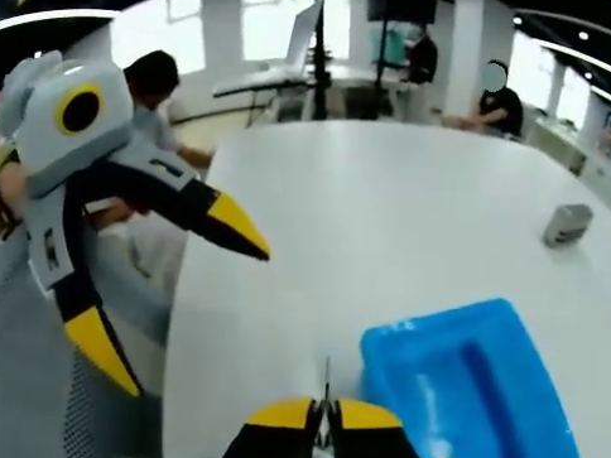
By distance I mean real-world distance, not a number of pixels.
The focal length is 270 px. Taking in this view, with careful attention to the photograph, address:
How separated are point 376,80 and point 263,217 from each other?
1719mm

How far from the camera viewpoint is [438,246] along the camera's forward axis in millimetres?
280

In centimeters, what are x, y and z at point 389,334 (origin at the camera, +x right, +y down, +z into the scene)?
(4.9, 6.1, 14.3)

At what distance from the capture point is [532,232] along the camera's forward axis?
0.31m

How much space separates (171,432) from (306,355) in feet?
0.40

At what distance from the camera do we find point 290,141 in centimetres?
53.5

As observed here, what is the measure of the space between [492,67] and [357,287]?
13.171 ft

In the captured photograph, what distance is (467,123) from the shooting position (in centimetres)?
159.8

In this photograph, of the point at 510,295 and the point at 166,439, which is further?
the point at 510,295

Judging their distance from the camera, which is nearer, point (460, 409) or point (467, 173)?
point (460, 409)

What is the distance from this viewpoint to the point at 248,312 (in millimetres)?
219

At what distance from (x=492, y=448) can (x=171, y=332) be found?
27.7 centimetres

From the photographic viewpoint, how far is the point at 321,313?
217 mm

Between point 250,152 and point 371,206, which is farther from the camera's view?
point 250,152

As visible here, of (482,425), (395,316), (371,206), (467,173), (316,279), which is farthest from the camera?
(467,173)

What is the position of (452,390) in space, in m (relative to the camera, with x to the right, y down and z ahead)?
(0.109, 0.116, 0.150)

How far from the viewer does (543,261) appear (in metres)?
0.26

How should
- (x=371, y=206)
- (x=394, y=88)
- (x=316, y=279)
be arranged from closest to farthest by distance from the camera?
1. (x=316, y=279)
2. (x=371, y=206)
3. (x=394, y=88)

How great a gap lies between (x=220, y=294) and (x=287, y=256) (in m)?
0.08

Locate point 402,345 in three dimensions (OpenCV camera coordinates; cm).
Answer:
(6.3, 7.5, 15.6)

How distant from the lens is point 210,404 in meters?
0.15

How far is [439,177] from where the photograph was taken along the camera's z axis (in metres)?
0.42

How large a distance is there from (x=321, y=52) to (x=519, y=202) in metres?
0.72
